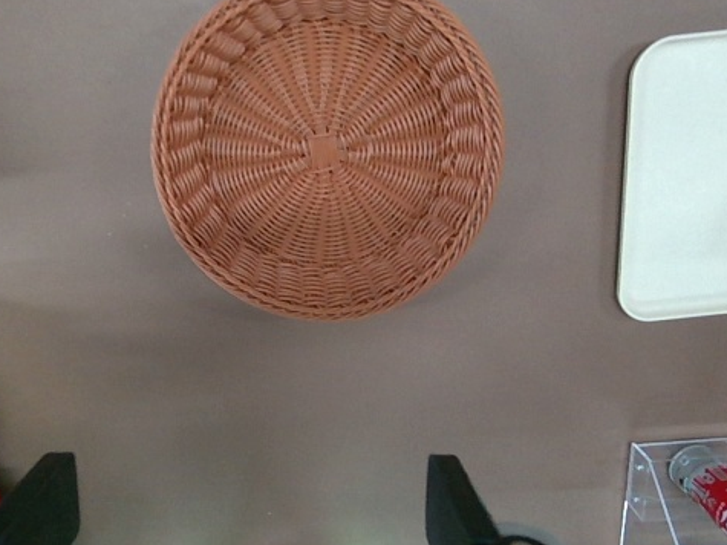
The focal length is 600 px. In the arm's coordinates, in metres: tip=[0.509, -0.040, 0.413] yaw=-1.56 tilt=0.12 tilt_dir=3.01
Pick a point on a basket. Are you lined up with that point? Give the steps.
Basket: pixel (329, 146)
Going straight down, the gripper lands at: (292, 208)
Gap right in the image ≈ 0.035 m
Gap up in the image ≈ 0.056 m
Image right, in the arm's axes = (cos(yaw), sin(yaw)) = (cos(-1.56), sin(-1.56)) = (0.011, -1.000)
Image up, in the arm's axes = (-sin(yaw), cos(yaw)) = (1.000, 0.011)
Move = gap right × image right + gap up × image up = 0.035 × (0.011, -1.000) + 0.056 × (1.000, 0.011) = (0.056, -0.034) m
New position = tip + move = (0.509, -0.040) + (0.056, -0.034) = (0.565, -0.074) m
Distance to move = √(0.056² + (-0.034)²) = 0.066 m
Lined up (within 0.02 m)? 0.066 ≥ 0.02, so no
